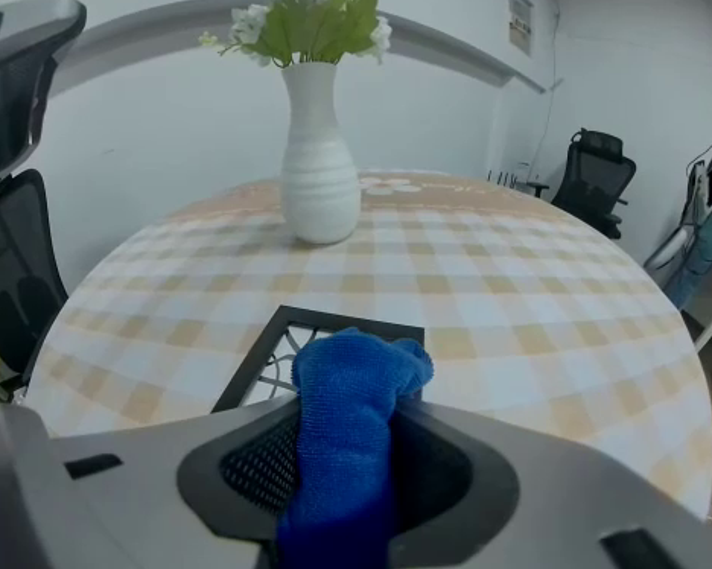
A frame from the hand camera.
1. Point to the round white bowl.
Round white bowl not visible.
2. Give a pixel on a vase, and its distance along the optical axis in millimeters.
(321, 172), 226 millimeters
